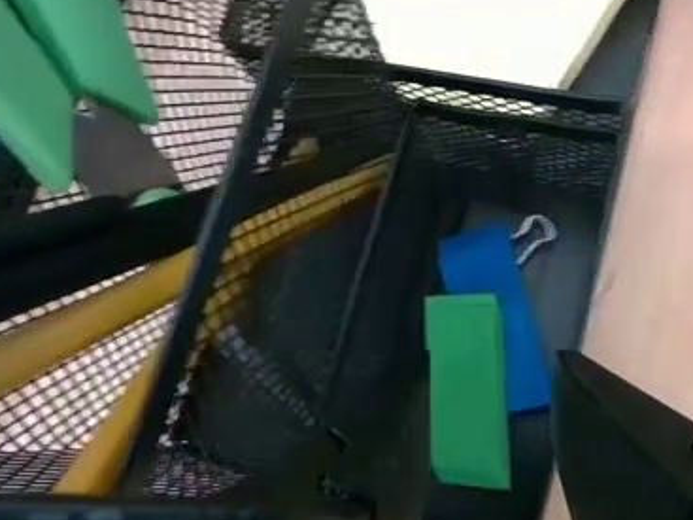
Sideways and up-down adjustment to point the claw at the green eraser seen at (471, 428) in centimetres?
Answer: Left by 0.1 cm, down by 3.7 cm.
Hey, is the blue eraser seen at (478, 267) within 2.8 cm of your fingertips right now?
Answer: No.
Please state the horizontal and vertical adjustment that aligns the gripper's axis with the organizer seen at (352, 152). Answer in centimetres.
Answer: Left by 3.0 cm, up by 3.3 cm.
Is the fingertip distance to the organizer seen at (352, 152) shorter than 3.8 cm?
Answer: No.
